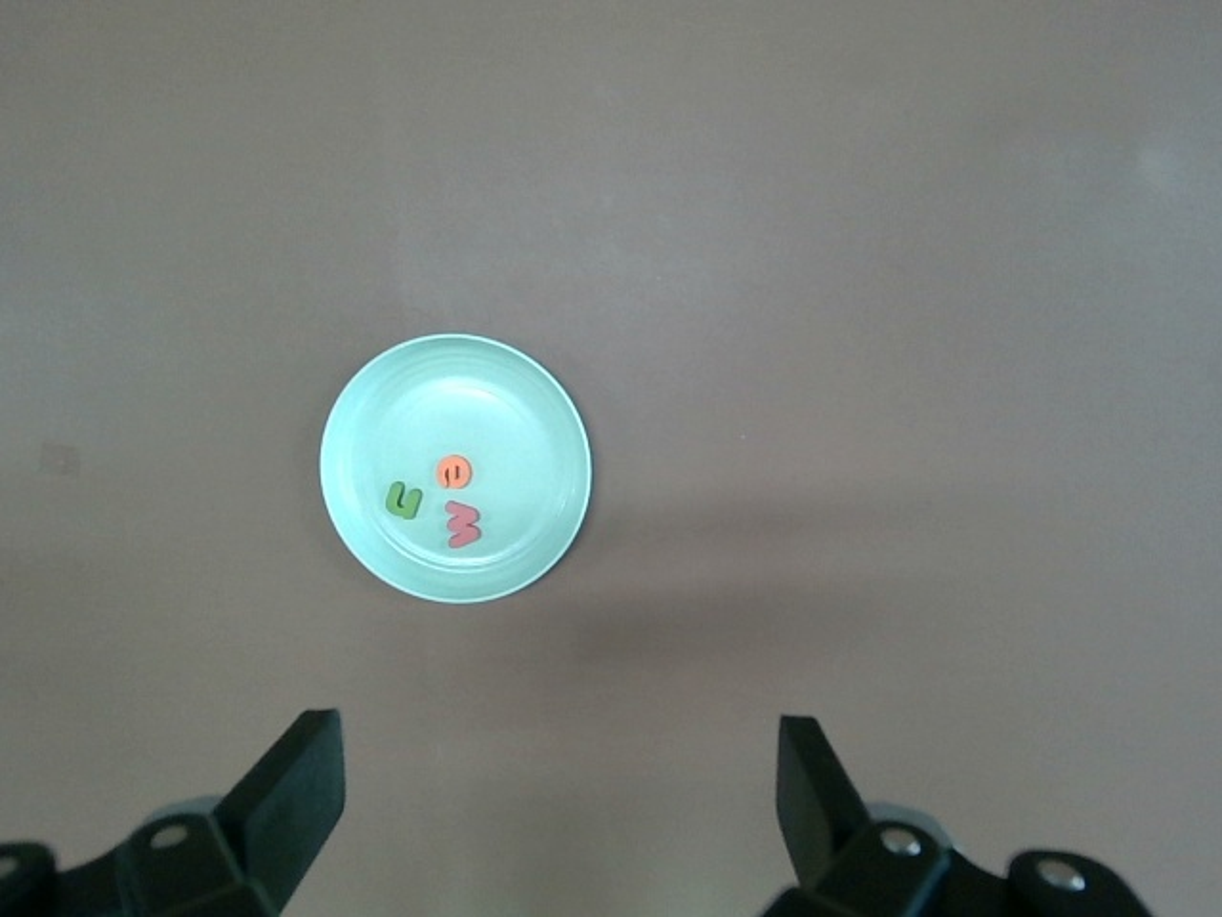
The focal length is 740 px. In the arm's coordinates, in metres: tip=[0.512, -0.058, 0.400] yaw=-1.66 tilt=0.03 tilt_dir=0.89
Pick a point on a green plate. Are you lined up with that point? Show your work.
Green plate: pixel (497, 390)
Spot straight below the gripper: (608, 487)
Error right in the picture ≈ -0.082 m
Error up in the picture ≈ 0.074 m
Picture right, in the arm's axes = (cos(yaw), sin(yaw)) = (cos(-1.66), sin(-1.66)) = (-0.089, -0.996)
Picture up, in the arm's axes = (-sin(yaw), cos(yaw)) = (0.996, -0.089)
Move = error right × picture right + error up × picture up = -0.082 × (-0.089, -0.996) + 0.074 × (0.996, -0.089) = (0.081, 0.075) m
Goal = tip + move = (0.512, -0.058) + (0.081, 0.075) = (0.593, 0.017) m
Length of the move = √(0.081² + 0.075²) = 0.110 m
Lined up (within 0.02 m)? 0.110 ≥ 0.02, so no
